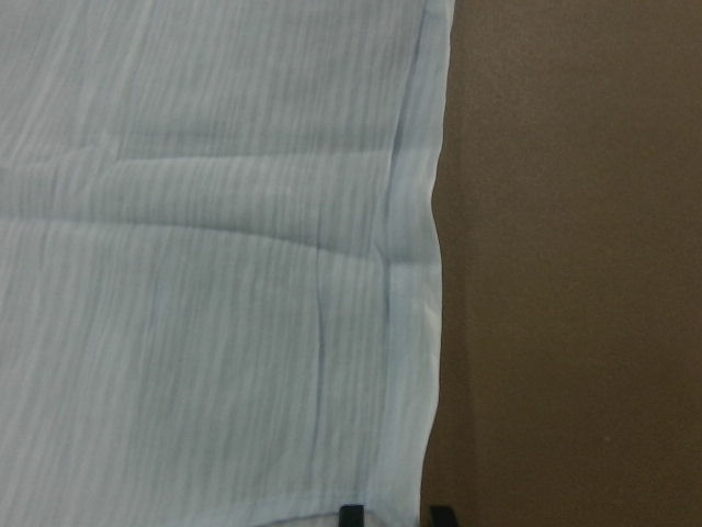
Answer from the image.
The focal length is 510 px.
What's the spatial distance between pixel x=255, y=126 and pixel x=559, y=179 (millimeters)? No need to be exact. 118
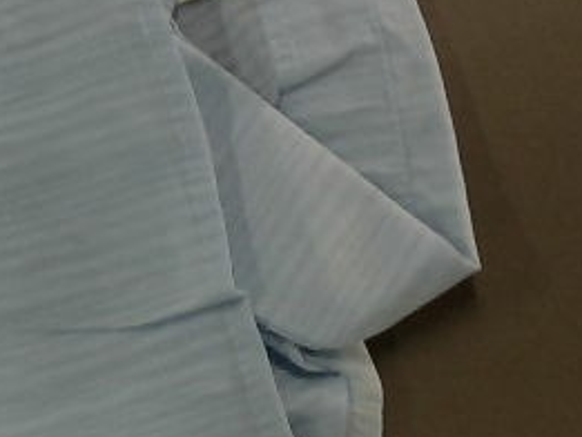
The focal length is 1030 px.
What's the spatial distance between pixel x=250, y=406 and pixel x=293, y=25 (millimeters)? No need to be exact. 104
